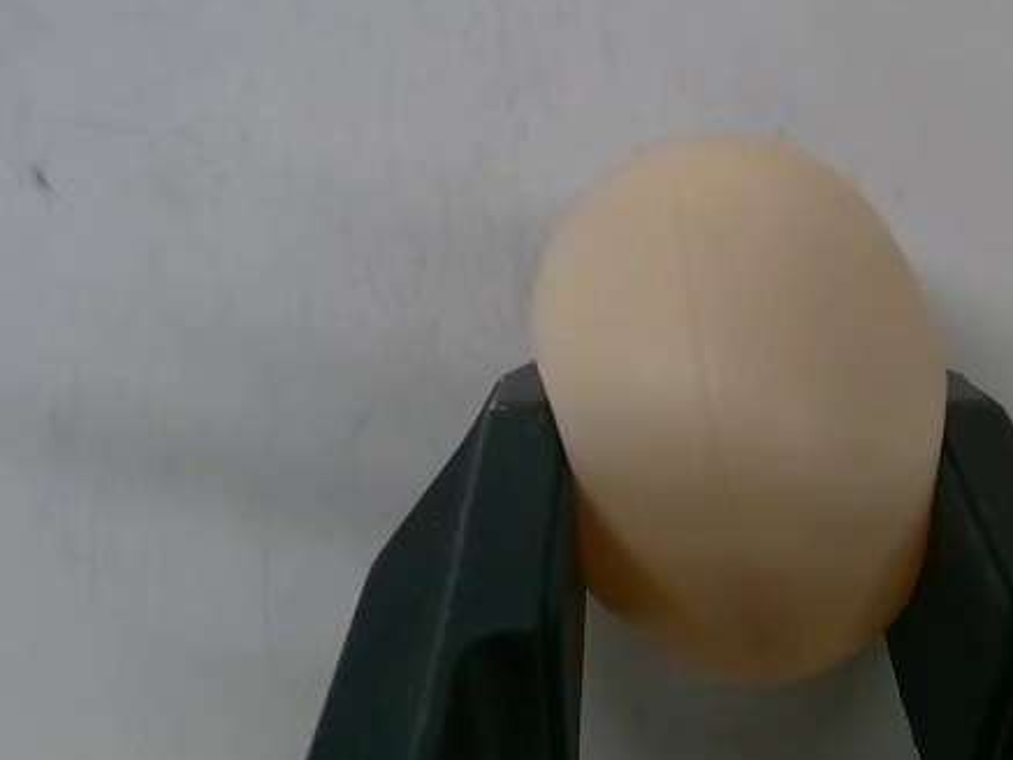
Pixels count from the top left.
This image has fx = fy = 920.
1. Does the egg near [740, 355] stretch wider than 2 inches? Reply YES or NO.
NO
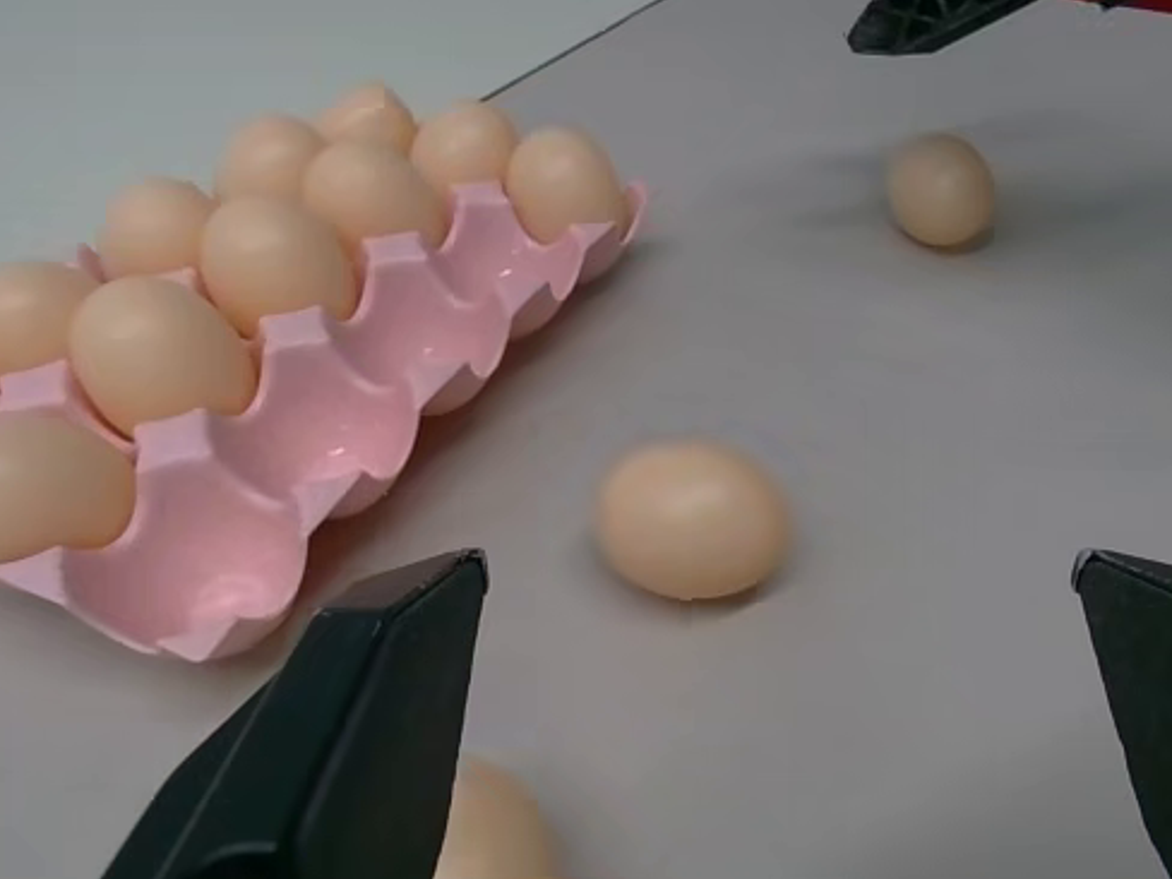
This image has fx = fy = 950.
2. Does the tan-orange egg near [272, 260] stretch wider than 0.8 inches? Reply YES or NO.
YES
